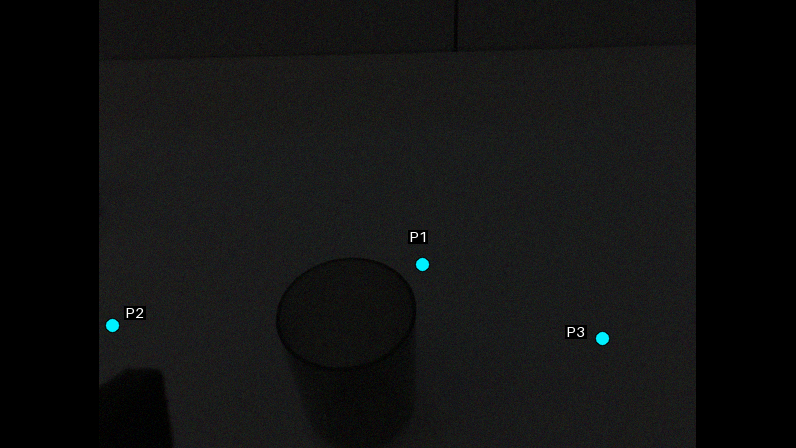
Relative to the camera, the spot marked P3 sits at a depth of 0.446m.
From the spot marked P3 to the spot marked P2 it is 0.318m.
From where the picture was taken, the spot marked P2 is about 0.475m away.
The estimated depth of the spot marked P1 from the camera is 0.498m.
